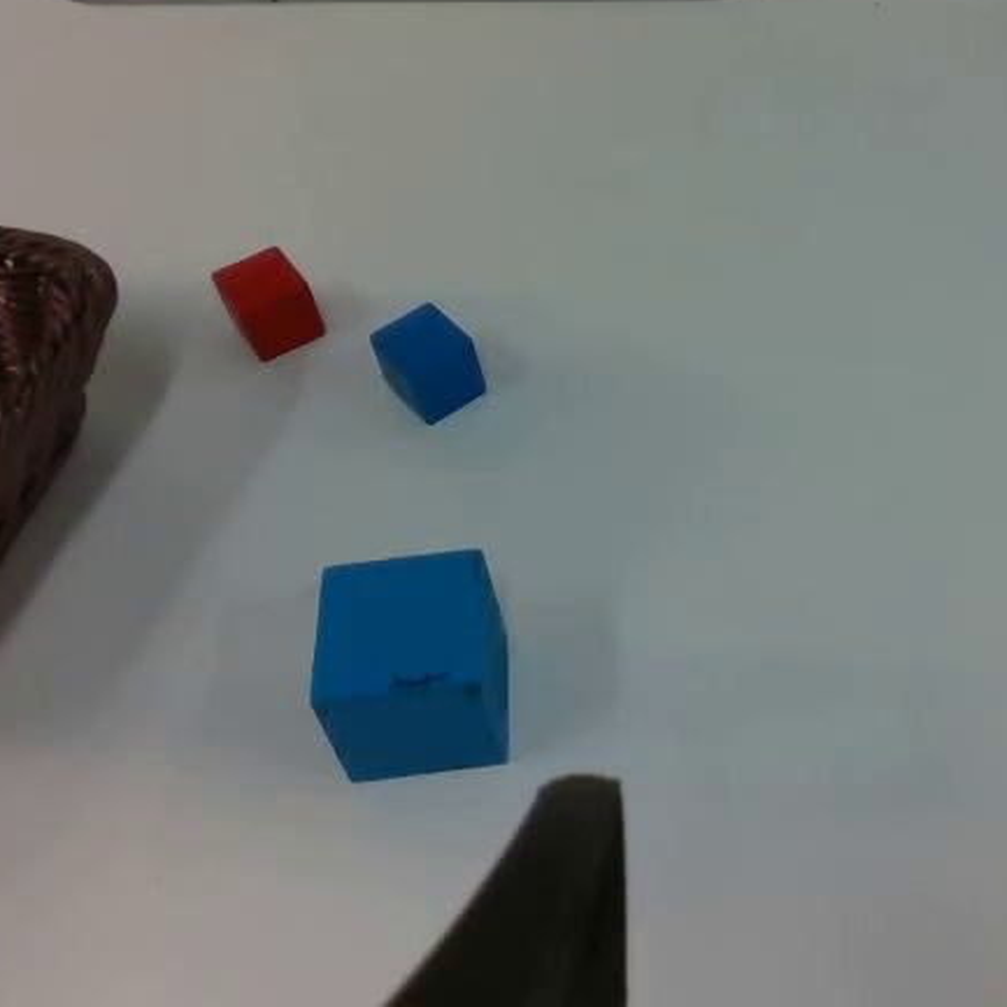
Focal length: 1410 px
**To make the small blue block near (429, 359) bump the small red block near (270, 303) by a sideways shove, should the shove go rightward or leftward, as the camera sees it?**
Leftward

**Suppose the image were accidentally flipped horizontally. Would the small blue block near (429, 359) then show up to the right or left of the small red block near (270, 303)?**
Left

